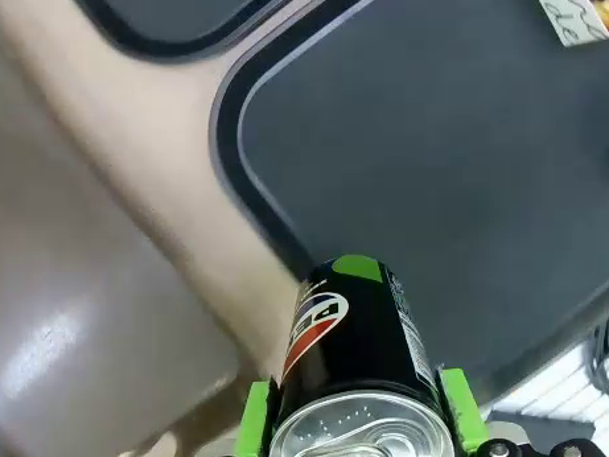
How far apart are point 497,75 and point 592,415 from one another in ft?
1.48

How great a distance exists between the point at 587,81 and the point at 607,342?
12.45 inches

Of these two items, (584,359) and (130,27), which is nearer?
(130,27)

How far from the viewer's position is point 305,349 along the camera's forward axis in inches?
5.86

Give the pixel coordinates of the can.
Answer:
[356,357]

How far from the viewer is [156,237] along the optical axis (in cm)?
28.7

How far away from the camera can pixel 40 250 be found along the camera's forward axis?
0.954 feet

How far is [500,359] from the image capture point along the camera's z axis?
298 mm

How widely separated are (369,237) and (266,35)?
13.1cm

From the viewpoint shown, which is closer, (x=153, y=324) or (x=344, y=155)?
(x=344, y=155)

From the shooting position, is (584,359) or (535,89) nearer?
(535,89)

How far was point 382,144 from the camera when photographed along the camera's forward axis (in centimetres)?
26.7

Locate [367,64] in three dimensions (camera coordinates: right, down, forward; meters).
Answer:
(0.035, -0.092, 0.256)

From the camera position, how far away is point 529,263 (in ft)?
0.92

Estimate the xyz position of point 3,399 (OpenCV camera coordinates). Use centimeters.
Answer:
(-25.4, 13.8, 32.7)

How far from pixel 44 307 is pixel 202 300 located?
120 millimetres

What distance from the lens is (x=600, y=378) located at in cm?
44.5

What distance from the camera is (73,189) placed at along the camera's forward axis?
280mm
